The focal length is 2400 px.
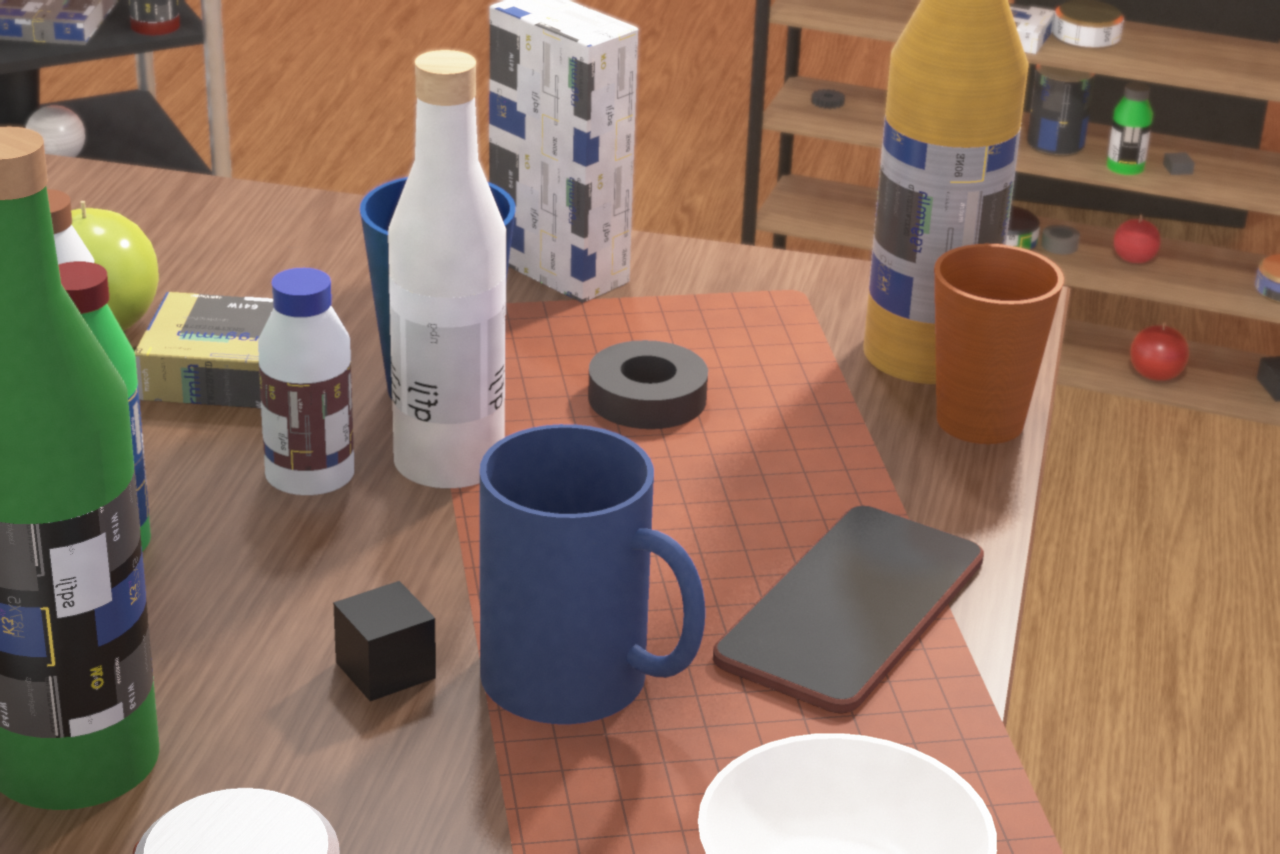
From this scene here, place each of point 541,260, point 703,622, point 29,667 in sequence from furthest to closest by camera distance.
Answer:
point 541,260
point 703,622
point 29,667

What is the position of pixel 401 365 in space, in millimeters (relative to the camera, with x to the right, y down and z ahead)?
(-124, -32, 1250)

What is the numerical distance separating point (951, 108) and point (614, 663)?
1.277ft

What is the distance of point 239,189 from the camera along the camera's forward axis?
1.577 metres

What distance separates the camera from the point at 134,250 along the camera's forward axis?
137.2cm

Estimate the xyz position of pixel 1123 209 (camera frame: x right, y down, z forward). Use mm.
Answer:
(726, -327, 3598)

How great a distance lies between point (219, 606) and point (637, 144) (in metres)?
2.644

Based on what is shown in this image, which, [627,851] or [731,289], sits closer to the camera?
[627,851]

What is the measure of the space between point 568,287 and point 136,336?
0.260 meters

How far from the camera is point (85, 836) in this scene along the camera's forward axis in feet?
3.387

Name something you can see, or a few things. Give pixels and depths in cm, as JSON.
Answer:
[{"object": "box", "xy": [203, 350], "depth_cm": 133.3}, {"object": "cube", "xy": [385, 640], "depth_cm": 110.6}]

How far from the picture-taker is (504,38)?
4.654ft

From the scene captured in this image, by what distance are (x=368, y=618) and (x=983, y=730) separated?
291mm

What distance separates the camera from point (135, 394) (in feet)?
3.860

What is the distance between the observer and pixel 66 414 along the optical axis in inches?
37.56

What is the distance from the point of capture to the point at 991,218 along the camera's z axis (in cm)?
134.2

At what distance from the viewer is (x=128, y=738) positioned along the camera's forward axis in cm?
104.6

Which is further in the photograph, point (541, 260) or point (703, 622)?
point (541, 260)
